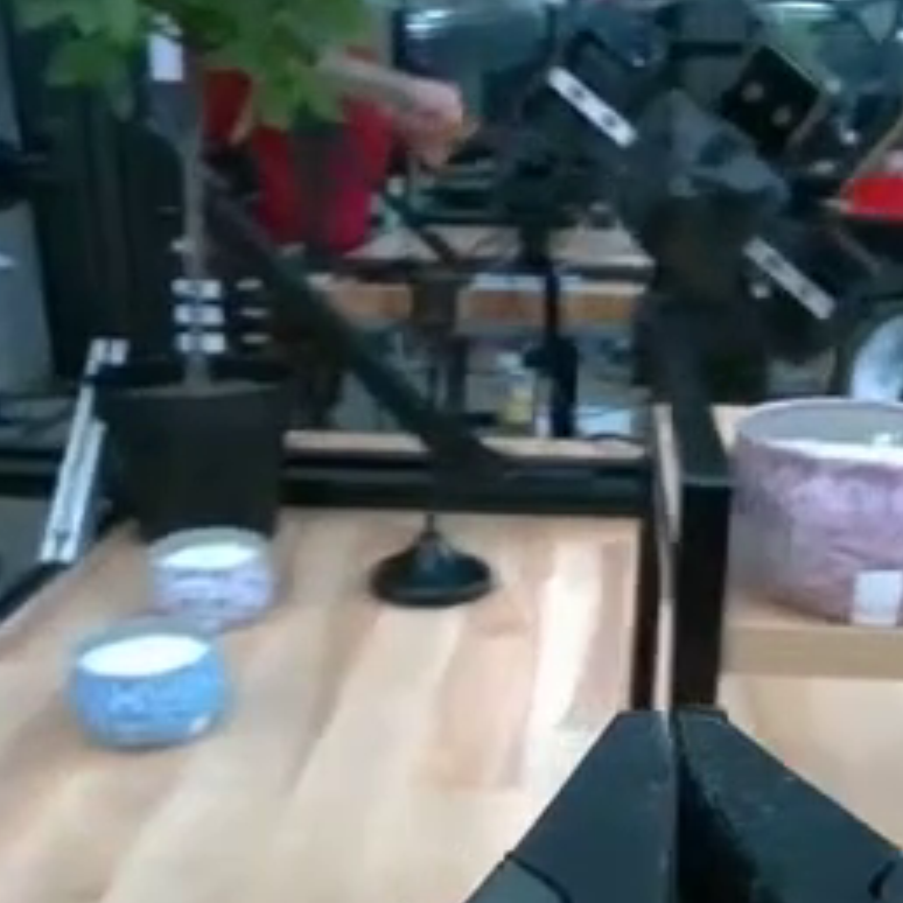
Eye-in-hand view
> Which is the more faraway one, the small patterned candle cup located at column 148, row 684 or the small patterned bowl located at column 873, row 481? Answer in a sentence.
Looking at the small patterned candle cup located at column 148, row 684 and the small patterned bowl located at column 873, row 481, the one further back is the small patterned candle cup.
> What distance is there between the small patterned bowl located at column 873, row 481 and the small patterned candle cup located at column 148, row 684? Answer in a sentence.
Between the small patterned bowl located at column 873, row 481 and the small patterned candle cup located at column 148, row 684, the distance is 33.5 centimeters.
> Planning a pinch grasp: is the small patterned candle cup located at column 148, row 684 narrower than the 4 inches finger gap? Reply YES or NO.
YES
